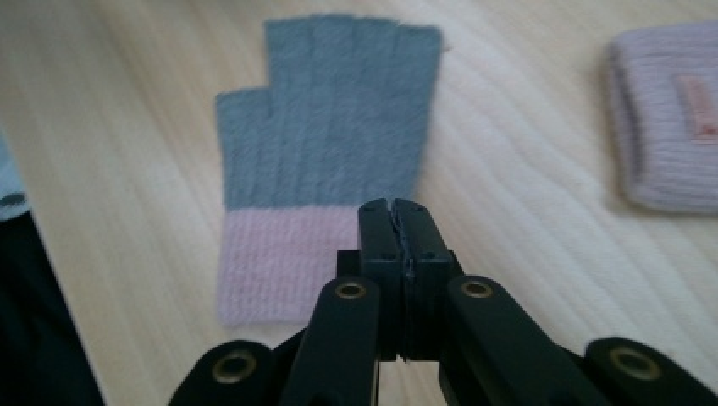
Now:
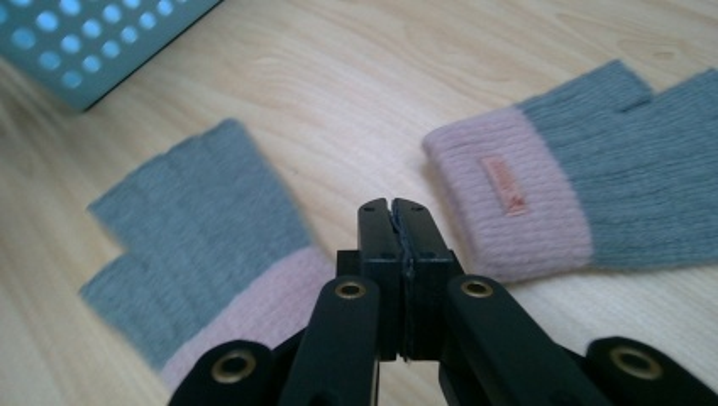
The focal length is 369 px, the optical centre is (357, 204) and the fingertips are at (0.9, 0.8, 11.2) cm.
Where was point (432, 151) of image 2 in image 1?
[622, 55]
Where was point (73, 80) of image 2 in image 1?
out of view
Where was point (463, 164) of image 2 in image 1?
[655, 77]
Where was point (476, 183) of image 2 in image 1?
[666, 100]
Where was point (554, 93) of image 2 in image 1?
out of view
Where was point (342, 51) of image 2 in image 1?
out of view
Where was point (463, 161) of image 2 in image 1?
[656, 73]
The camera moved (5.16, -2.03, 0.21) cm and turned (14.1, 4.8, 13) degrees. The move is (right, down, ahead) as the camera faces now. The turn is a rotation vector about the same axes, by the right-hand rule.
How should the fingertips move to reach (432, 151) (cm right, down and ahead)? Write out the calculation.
In image 1: (622, 55)
Lens distortion: small
With the camera's turn undone = (622, 55) rotated by (-14.1, -4.8, -13) degrees = (535, 112)
Parallax in x = 535 - 432 = 103 px
Pixels from centre = 535 - 357 = 178 px
Depth = (focal length * move right - pixels from centre * move ahead) / parallax = (369 * 5.16 - 178 * 0.21) / 103 = (1904.04 - 37.38) / 103 = 1866.66 / 103 = 18.1 cm
Right of the camera = (x - centre x) * depth / focal length = (432 - 357) * 18.1 / 369 = 3.7 cm
Down from the camera = (y - centre y) * depth / focal length = (151 - 204) * 18.1 / 369 = -2.6 cm
Offset = (right, down, depth) - fingertips = (3.7, -2.6, 18.1) - (0.9, 0.8, 11.2) = (2.8, -3.4, 6.9) cm
Between the fingers? no
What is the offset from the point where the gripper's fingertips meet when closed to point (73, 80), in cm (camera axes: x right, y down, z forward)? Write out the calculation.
In image 1: out of view, so can't triangulate
Depth ~ 22.4 cm
Right of the camera ~ -17.4 cm
Down from the camera ~ -7.6 cm
Offset = (right, down, depth) - fingertips = (-17.4, -7.6, 22.4) - (0.9, 0.8, 11.2) = (-18.3, -8.4, 11.2) cm
Between the fingers? no
